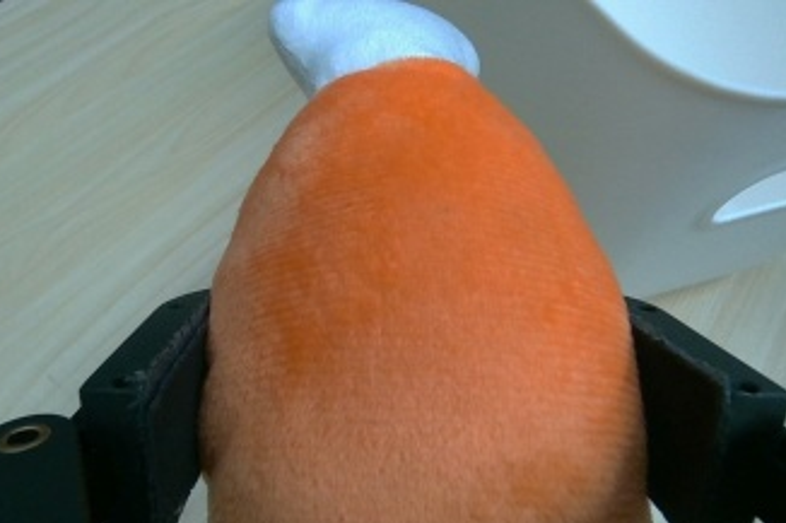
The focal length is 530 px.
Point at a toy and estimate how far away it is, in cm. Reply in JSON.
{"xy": [425, 336], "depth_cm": 6.6}
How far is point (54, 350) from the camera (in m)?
0.236
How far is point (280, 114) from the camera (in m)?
0.311
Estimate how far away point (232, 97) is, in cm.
31.5
